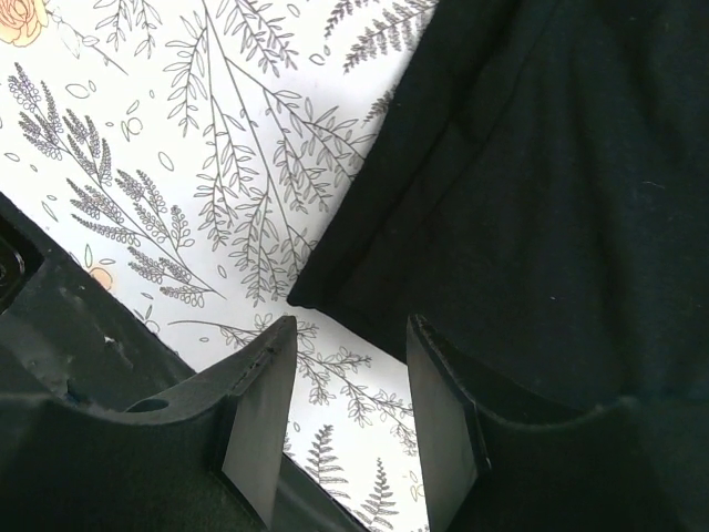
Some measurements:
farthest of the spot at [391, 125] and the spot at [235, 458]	The spot at [391, 125]
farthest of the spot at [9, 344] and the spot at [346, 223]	The spot at [9, 344]
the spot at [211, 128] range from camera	159 mm
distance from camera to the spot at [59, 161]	169 mm
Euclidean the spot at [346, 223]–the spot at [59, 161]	116 mm
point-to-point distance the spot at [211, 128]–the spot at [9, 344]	147 mm
